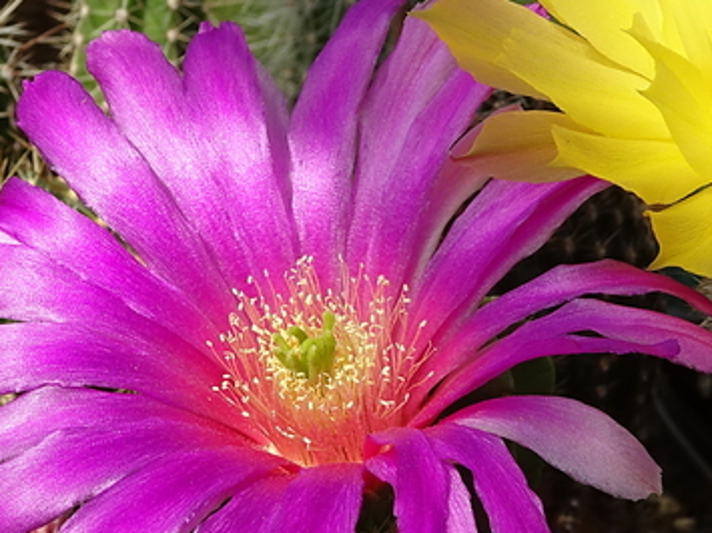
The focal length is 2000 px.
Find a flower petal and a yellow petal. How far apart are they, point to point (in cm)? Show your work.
Flower petal: pixel (53, 367), depth ≈ 23.6 cm
Yellow petal: pixel (540, 63), depth ≈ 22.8 cm
Gap in the image plane ≈ 6.7 cm
Depth gap = 23.6 - 22.8 = 0.8 cm
Distance = √(gap in the image plane² + depth gap²) = √(6.7² + 0.8²) = 6.7 cm
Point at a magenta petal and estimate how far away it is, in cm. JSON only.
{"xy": [53, 419], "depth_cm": 23.1}
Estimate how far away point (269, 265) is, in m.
0.265
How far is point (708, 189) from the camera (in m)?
0.225
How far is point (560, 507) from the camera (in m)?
0.336
